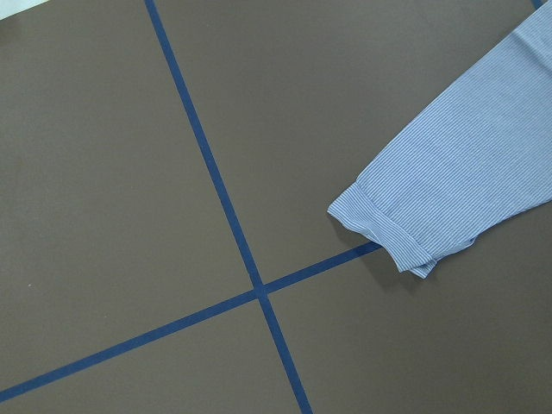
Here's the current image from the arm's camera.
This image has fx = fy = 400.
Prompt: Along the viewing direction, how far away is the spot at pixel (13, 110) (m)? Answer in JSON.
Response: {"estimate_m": 0.441}

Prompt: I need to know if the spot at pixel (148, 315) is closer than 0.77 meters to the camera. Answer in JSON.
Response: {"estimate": true}

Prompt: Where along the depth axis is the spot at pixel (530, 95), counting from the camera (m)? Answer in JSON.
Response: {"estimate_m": 0.425}

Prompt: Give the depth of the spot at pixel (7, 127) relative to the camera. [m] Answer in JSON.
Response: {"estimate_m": 0.438}

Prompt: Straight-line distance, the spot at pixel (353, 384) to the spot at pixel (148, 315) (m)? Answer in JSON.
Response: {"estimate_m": 0.212}

